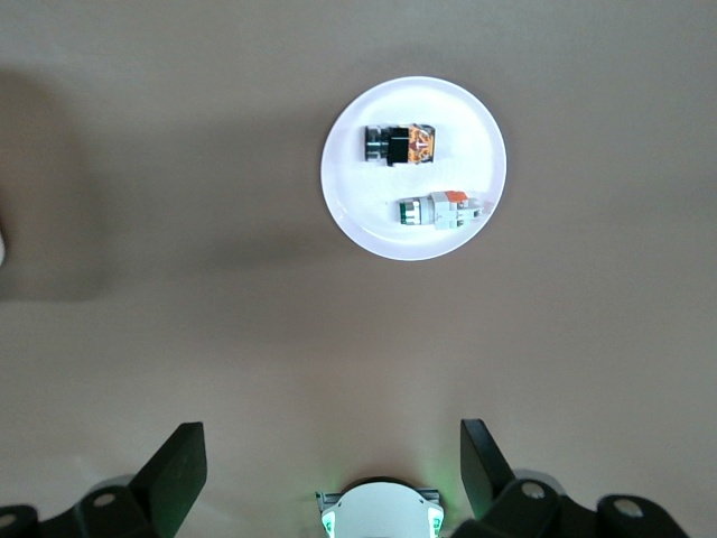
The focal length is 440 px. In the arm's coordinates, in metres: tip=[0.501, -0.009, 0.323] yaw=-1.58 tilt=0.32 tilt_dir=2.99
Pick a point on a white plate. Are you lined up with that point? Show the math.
White plate: pixel (364, 191)
Spot straight below the gripper: (361, 197)
Offset right in the image ≈ 0.003 m
Offset up in the image ≈ 0.007 m
Image right, in the arm's axes = (cos(yaw), sin(yaw)) = (cos(-1.58), sin(-1.58)) = (-0.009, -1.000)
Image up, in the arm's axes = (-sin(yaw), cos(yaw)) = (1.000, -0.009)
Move = offset right · image right + offset up · image up = 0.003 · (-0.009, -1.000) + 0.007 · (1.000, -0.009) = (0.007, -0.003) m
Target = tip + move = (0.501, -0.009) + (0.007, -0.003) = (0.508, -0.012) m
Length of the move = √(0.007² + (-0.003)²) = 0.008 m
Lined up (within 0.02 m)? 0.008 < 0.02, so yes
